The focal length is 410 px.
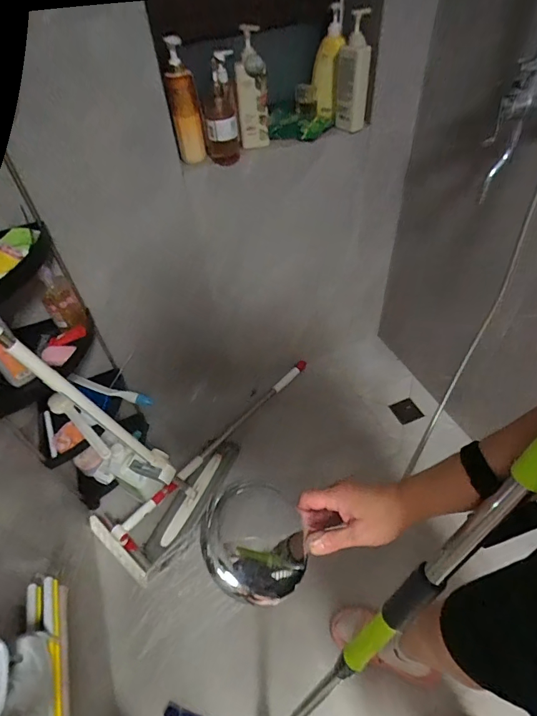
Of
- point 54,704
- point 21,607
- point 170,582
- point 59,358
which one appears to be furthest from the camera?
point 170,582

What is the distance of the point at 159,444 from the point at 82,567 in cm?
53.3

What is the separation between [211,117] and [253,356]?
3.264 feet

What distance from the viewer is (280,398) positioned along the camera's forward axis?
5.737 feet

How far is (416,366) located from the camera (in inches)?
63.18

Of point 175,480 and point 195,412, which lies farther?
point 195,412

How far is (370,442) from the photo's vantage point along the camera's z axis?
1.673 metres

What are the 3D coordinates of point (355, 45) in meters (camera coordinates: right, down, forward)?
(0.225, -0.807, 1.049)

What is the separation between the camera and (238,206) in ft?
4.188

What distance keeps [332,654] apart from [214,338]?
1.154 m

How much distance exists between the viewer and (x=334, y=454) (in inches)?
67.36

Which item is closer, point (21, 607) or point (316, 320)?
point (21, 607)

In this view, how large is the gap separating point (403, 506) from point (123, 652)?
108.6cm

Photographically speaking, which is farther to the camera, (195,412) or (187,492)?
(195,412)

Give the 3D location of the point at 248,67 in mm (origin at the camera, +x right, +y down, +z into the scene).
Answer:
(-48, -691, 962)

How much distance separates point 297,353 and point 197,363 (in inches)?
20.06

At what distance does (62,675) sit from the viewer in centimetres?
71.5

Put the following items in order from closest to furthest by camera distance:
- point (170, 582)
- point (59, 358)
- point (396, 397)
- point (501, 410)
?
point (59, 358)
point (170, 582)
point (501, 410)
point (396, 397)

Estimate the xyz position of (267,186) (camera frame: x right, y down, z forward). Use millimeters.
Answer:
(-3, -538, 1272)

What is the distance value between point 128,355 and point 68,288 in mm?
574

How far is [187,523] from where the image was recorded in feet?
4.541

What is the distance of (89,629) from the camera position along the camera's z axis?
1.126 m

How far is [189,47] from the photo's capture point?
0.902 metres
